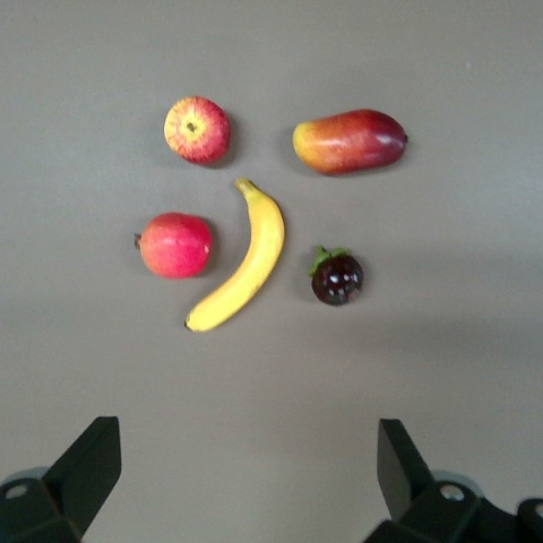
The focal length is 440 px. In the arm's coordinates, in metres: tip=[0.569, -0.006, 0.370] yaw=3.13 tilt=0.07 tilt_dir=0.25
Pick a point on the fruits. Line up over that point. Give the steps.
Fruits: at (224, 302)
Where the gripper would land: (288, 293)
Offset right in the image ≈ -0.073 m
Offset up in the image ≈ -0.004 m
Image right, in the arm's axes = (cos(yaw), sin(yaw)) = (cos(3.13), sin(3.13)) = (-1.000, 0.012)
Image up, in the arm's axes = (-sin(yaw), cos(yaw)) = (-0.012, -1.000)
Move = offset right * image right + offset up * image up = -0.073 * (-1.000, 0.012) + (-0.004) * (-0.012, -1.000) = (0.073, 0.003) m
Target = tip + move = (0.569, -0.006) + (0.073, 0.003) = (0.642, -0.003) m
Length of the move = sqrt(0.073^2 + 0.003^2) = 0.073 m
Lined up already (within 0.02 m)? 0.073 >= 0.02, so no
